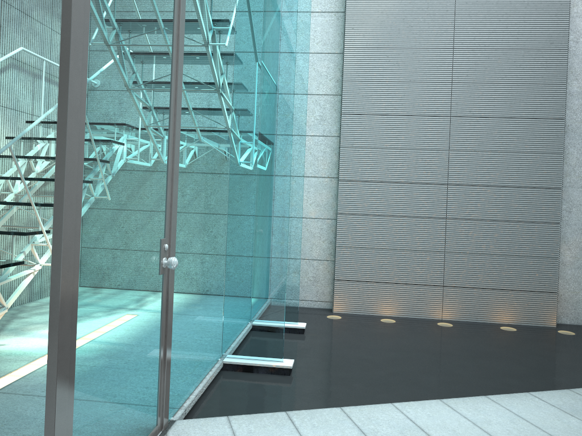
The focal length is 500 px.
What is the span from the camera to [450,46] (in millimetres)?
4605

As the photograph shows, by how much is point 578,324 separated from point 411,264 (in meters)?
1.64

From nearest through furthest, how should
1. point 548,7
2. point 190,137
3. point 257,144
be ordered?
point 190,137 → point 257,144 → point 548,7

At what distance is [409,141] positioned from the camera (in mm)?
4643

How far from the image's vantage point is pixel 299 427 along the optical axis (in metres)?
2.18

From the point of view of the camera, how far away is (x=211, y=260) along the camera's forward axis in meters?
2.75

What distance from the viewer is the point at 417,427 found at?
7.28 feet

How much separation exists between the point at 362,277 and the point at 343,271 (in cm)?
19

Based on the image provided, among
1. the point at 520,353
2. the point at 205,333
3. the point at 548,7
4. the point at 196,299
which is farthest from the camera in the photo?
the point at 548,7

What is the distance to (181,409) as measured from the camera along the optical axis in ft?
7.60

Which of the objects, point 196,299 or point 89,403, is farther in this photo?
point 196,299

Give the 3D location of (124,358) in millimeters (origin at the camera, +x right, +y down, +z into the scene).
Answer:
(-563, 536, 1706)

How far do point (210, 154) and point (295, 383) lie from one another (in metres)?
1.38

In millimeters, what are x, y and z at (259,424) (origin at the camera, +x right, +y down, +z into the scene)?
(-137, 973, 2187)

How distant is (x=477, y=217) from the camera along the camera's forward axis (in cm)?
457

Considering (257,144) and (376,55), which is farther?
(376,55)

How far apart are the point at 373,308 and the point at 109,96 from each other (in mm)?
3653

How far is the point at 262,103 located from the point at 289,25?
491 mm

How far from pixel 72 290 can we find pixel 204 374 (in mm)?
1551

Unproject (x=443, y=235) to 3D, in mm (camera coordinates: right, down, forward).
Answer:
(1391, 324, 4608)

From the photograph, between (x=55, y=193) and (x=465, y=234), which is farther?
(x=465, y=234)

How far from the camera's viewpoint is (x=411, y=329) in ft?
13.8

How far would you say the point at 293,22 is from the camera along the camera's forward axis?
9.96ft
